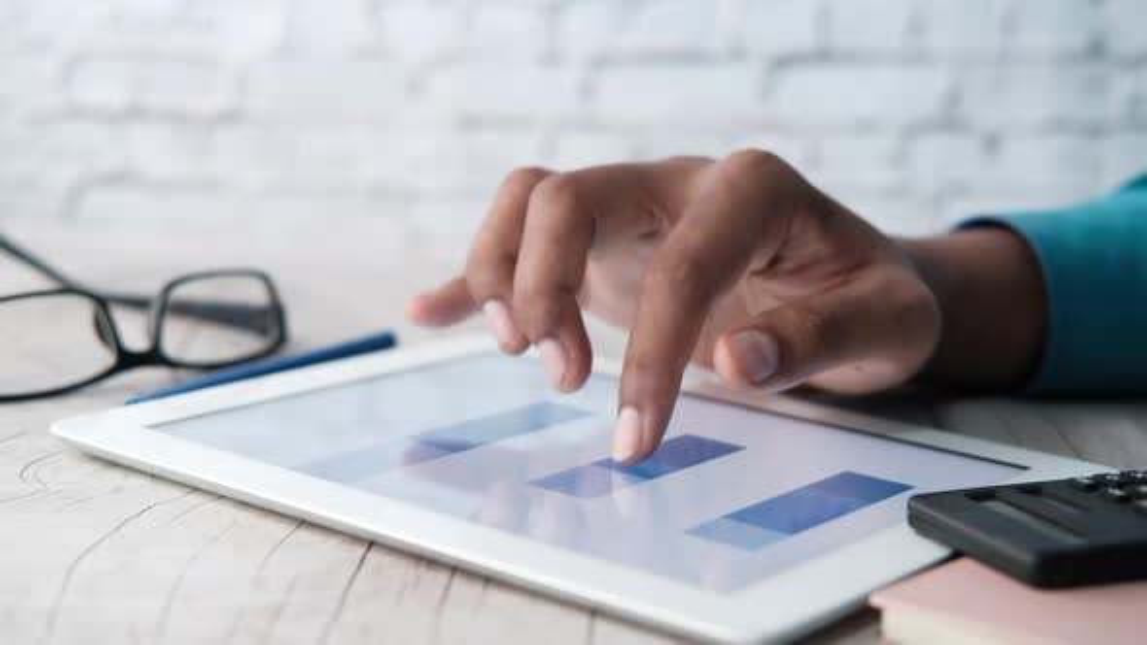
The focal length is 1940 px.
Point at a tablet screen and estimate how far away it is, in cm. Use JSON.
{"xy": [570, 476], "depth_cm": 49.5}
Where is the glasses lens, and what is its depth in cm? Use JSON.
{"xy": [220, 319], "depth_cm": 75.4}
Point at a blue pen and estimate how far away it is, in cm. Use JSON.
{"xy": [275, 366], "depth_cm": 62.2}
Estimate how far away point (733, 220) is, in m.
0.551
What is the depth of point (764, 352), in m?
0.511
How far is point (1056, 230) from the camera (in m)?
0.661
